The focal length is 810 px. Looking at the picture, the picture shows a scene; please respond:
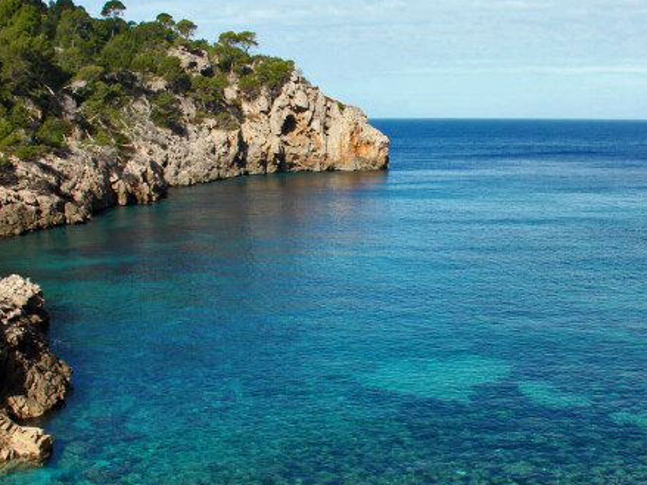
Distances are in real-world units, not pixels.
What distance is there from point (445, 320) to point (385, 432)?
1756 centimetres

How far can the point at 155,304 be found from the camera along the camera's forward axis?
58.0 metres

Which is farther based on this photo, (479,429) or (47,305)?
(47,305)

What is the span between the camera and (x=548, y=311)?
174 ft

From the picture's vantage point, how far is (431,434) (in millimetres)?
34821

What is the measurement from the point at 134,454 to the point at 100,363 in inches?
494

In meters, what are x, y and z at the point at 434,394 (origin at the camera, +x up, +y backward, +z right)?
(-7.52, -39.31, 5.47)

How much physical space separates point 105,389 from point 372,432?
14568 millimetres

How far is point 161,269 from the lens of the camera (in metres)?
69.7

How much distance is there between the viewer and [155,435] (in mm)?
36031

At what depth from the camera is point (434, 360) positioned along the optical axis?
44.2 meters

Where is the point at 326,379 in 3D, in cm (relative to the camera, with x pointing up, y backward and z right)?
(-718, -4203, 17)

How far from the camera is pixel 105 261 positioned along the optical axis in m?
72.6

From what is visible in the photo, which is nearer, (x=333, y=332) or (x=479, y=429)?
(x=479, y=429)

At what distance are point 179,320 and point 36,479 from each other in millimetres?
22461

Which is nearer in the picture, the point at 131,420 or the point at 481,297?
the point at 131,420

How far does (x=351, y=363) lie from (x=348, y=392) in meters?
4.33

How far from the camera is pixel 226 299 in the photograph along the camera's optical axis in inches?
2335

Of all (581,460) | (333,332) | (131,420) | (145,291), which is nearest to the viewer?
(581,460)

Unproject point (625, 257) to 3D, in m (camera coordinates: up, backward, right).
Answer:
(-1.31, -70.03, 26.97)

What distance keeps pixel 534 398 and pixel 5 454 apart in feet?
77.4

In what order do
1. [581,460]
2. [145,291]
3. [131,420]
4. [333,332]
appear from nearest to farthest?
[581,460]
[131,420]
[333,332]
[145,291]

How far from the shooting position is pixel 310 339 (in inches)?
1929
